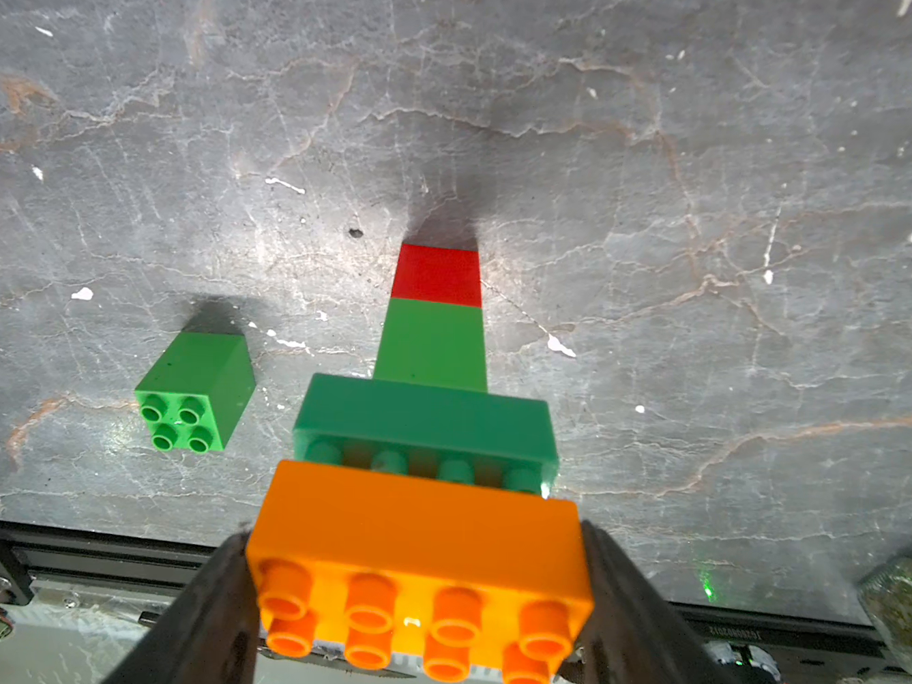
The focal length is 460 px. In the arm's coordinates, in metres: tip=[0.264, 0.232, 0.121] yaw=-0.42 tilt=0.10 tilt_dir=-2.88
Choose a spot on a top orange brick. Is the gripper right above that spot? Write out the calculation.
Top orange brick: pixel (419, 523)
Spot straight below the gripper: (420, 556)
Gap right in the picture ≈ 0.000 m
Gap up in the picture ≈ 0.012 m
Picture right, in the arm's axes = (cos(yaw), sin(yaw)) = (cos(-0.42), sin(-0.42)) = (0.913, -0.408)
Picture up, in the arm's axes = (-sin(yaw), cos(yaw)) = (0.408, 0.913)
Move = gap right · picture right + gap up · picture up = 0.000 · (0.913, -0.408) + 0.012 · (0.408, 0.913) = (0.005, 0.011) m
Target = tip + move = (0.264, 0.232) + (0.005, 0.011) = (0.269, 0.243) m
Length of the move = √(0.005² + 0.011²) = 0.012 m
Lined up (within 0.02 m)? 0.012 < 0.02, so yes
